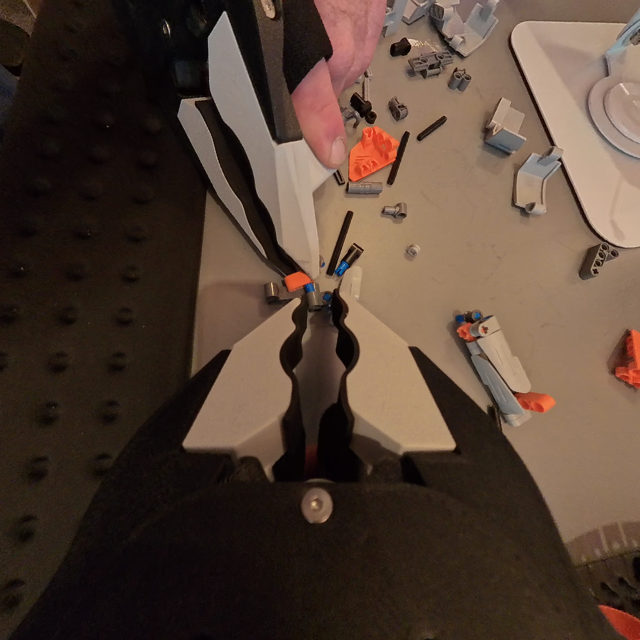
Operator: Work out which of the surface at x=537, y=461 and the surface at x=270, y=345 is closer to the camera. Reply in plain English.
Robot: That's the surface at x=270, y=345.
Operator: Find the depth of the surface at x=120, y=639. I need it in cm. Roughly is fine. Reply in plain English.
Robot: Roughly 4 cm from the viewpoint.
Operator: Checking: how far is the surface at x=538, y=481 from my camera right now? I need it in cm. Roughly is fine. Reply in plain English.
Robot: 16 cm from the camera.
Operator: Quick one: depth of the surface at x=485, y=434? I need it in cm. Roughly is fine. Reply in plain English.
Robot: About 7 cm.
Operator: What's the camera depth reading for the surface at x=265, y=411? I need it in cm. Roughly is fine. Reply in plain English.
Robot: 7 cm.
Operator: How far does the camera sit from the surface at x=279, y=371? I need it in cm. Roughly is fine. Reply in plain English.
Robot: Maybe 8 cm.
